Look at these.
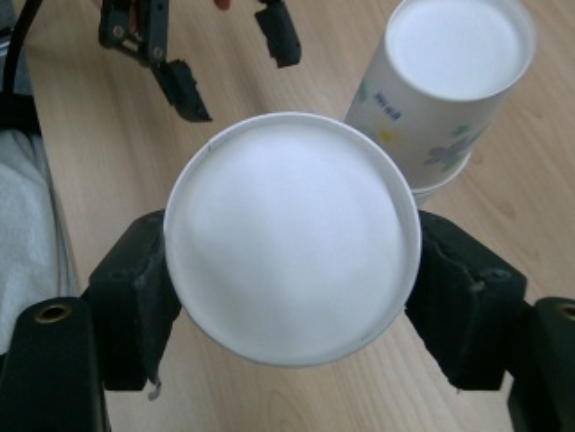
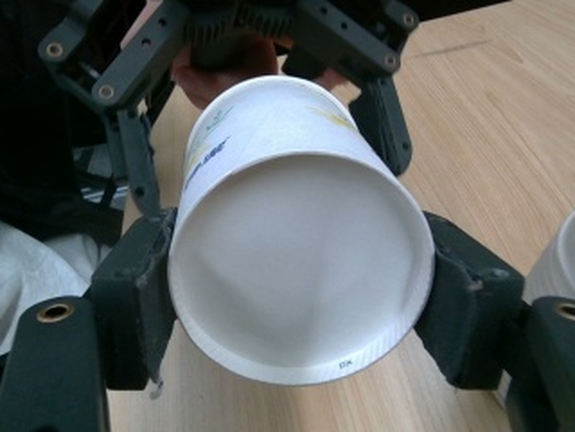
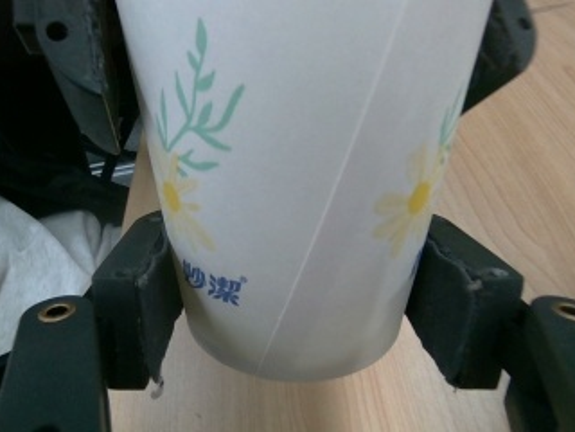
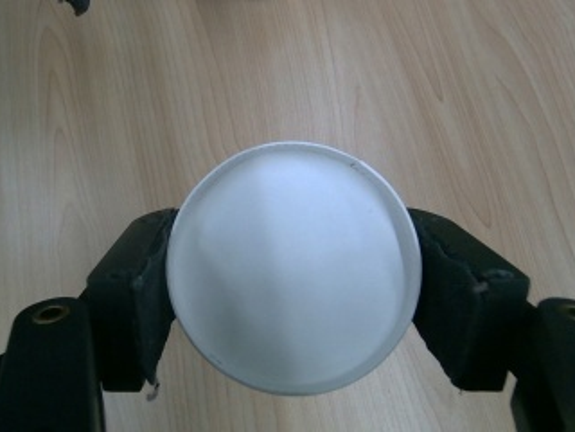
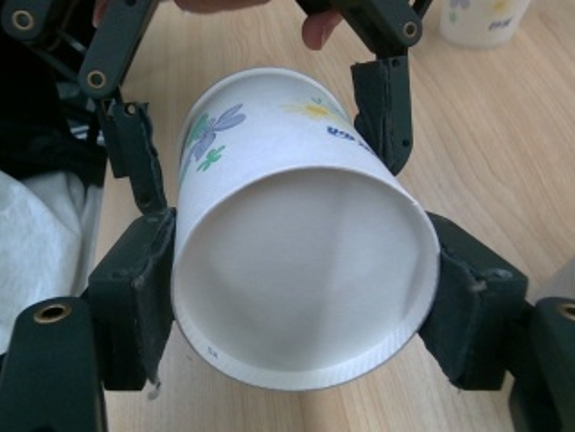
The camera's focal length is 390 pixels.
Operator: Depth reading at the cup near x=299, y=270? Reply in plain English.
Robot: Around 3.0 inches.
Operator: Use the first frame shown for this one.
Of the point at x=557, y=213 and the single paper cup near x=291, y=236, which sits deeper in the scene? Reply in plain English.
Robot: I'd go with the point at x=557, y=213.
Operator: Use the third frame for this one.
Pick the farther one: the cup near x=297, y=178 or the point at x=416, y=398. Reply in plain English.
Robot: Looks like the point at x=416, y=398.
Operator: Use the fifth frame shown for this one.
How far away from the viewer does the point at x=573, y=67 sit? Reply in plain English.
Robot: It's 11.2 inches away.
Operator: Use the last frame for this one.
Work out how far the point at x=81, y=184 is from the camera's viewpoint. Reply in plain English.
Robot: Depth: 11.5 inches.
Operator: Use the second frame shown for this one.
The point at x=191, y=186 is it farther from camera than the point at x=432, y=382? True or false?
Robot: False
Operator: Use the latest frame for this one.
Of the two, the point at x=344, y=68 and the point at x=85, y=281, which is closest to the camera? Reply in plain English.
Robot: Looks like the point at x=85, y=281.
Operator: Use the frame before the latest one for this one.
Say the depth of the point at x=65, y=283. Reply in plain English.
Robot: It's 10.0 inches away.
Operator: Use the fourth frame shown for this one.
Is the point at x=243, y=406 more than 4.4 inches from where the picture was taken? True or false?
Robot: True
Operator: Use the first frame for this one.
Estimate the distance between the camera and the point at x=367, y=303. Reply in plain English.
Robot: It's 3.2 inches away.
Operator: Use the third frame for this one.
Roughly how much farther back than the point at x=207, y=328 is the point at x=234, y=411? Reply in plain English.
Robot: That's about 4.3 inches.
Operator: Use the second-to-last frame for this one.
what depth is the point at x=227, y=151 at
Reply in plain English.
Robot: Approximately 11.0 inches.
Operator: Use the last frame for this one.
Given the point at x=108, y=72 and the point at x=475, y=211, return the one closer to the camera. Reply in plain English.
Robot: The point at x=108, y=72 is nearer.
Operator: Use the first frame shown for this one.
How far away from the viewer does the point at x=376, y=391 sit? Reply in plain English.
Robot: Estimated at 11.5 inches.
